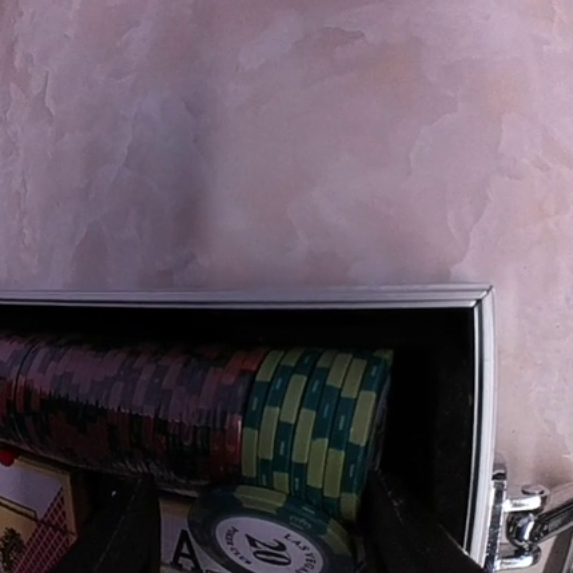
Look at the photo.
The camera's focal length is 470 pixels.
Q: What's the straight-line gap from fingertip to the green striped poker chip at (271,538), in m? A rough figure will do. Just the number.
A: 0.01
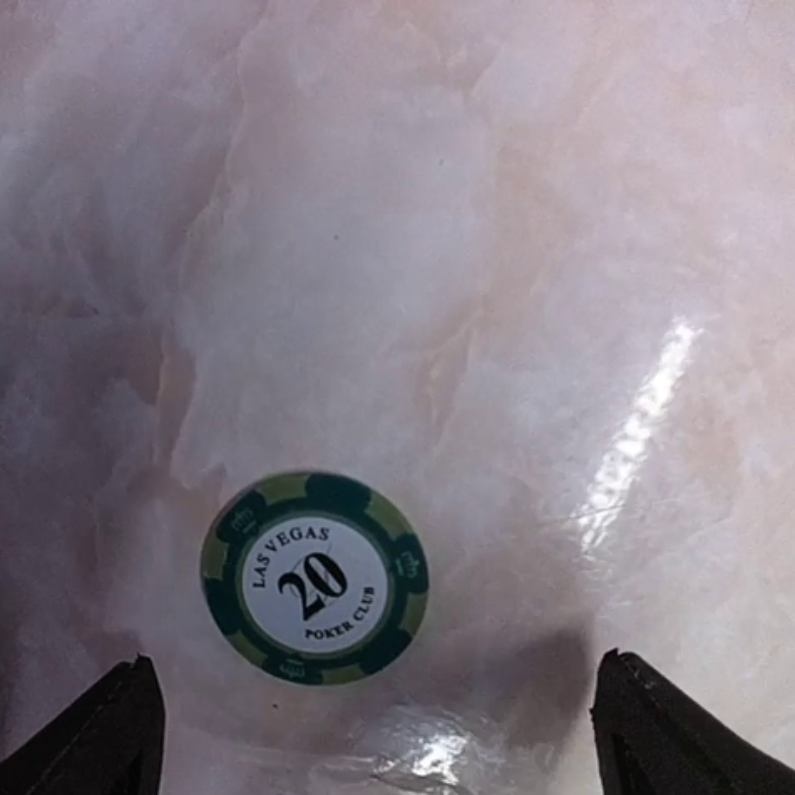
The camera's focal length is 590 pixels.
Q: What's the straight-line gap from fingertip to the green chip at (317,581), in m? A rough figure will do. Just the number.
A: 0.02
